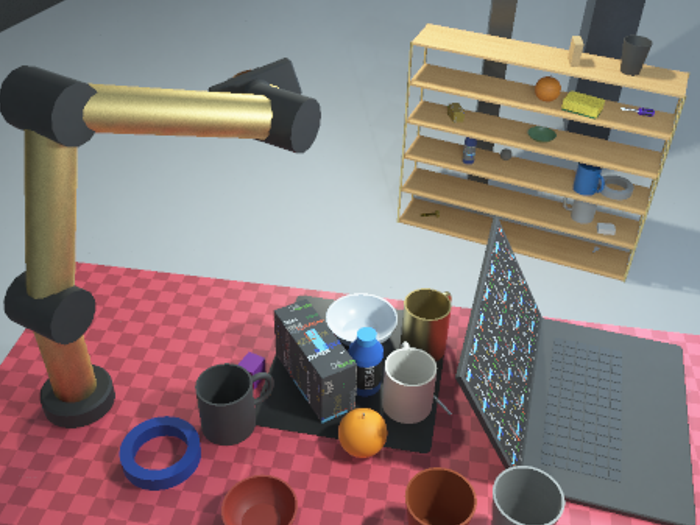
Q1. what is distance between the cup located at (527, 507) and the bowl located at (259, 508)
Tell me briefly.
A1. Around 14 inches.

Q2. what is distance between the surface at (621, 368) and the mug located at (426, 331)
Tell me briefly.
A2. Around 13 inches.

Q3. what is distance between the surface at (532, 479) and the surface at (395, 412)
Tell me briefly.
A3. Around 10 inches.

Q4. what is distance between the surface at (466, 271) and the surface at (134, 327)
Tell me briefly.
A4. Around 62 inches.

Q5. what is distance between the surface at (254, 116) and the surface at (576, 385)
Tell me briefly.
A5. Around 25 inches.

Q6. Estimate depth: the cup located at (527, 507). Tell me briefly.
A6. Its depth is about 39 inches.

Q7. Which of the surface at (254, 116) and the mug located at (426, 331) is at the greater distance from the camera? Tell me briefly.
A7. The mug located at (426, 331) is further away.

Q8. What is the distance between the camera and the surface at (395, 412)? Tell me briefly.
A8. It's about 45 inches away.

